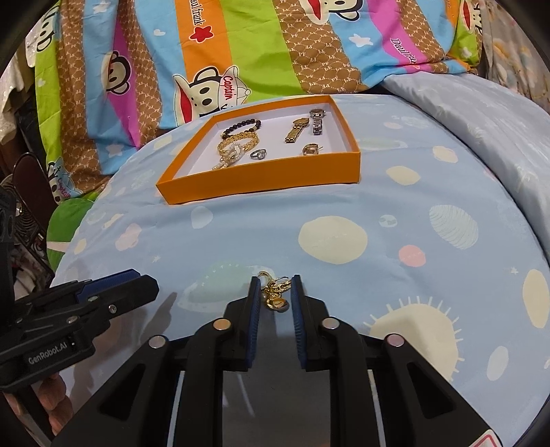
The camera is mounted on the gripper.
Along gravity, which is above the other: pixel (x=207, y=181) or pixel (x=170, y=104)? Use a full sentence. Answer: Of pixel (x=207, y=181) and pixel (x=170, y=104), pixel (x=170, y=104) is higher.
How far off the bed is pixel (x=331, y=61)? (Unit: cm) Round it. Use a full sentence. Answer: Measured up from the bed, pixel (x=331, y=61) is at 7 centimeters.
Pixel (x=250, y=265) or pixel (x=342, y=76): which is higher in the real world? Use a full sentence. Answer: Of pixel (x=250, y=265) and pixel (x=342, y=76), pixel (x=342, y=76) is higher.
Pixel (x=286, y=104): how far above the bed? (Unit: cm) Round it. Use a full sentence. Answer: Relative to the bed, the height of pixel (x=286, y=104) is 2 centimeters.
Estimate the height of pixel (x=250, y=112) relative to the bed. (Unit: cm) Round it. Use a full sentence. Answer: Relative to the bed, the height of pixel (x=250, y=112) is 2 centimeters.
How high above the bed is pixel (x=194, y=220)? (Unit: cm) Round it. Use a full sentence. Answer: Relative to the bed, the height of pixel (x=194, y=220) is 0 centimeters.
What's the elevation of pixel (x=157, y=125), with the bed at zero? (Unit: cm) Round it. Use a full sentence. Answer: Pixel (x=157, y=125) is 2 centimeters above the bed.
